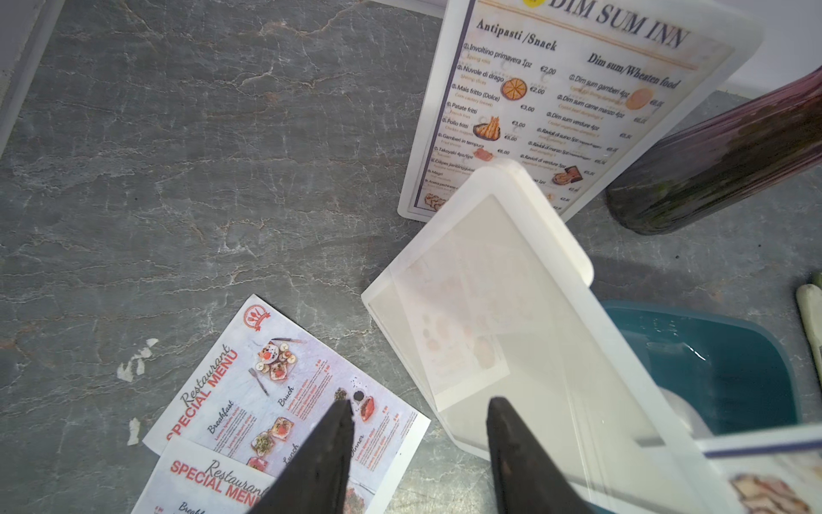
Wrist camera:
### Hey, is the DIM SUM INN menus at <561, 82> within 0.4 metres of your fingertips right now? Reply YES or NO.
YES.

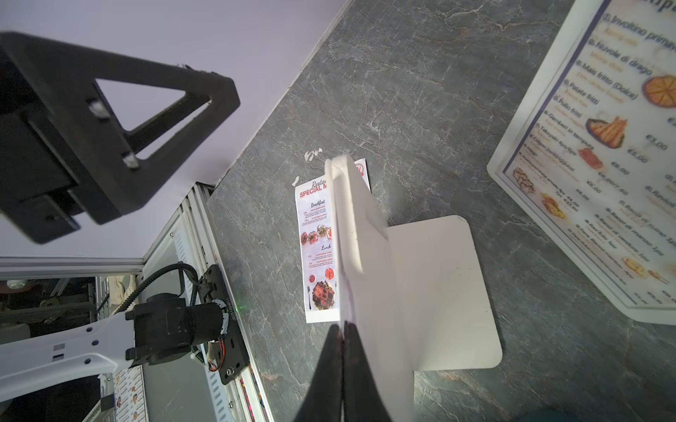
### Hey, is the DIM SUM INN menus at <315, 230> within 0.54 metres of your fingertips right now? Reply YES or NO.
YES.

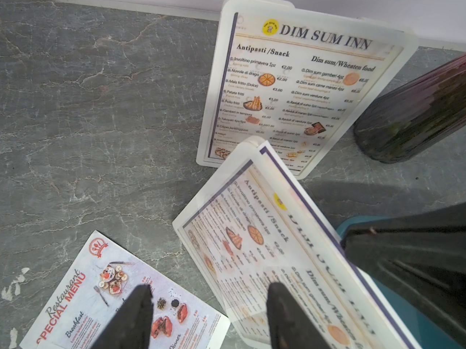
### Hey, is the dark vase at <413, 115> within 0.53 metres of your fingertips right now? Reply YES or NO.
YES.

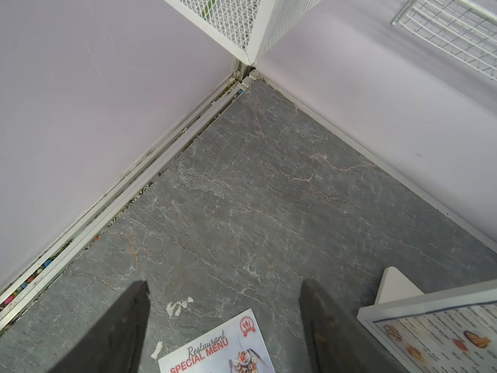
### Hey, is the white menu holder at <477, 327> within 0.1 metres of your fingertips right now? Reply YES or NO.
NO.

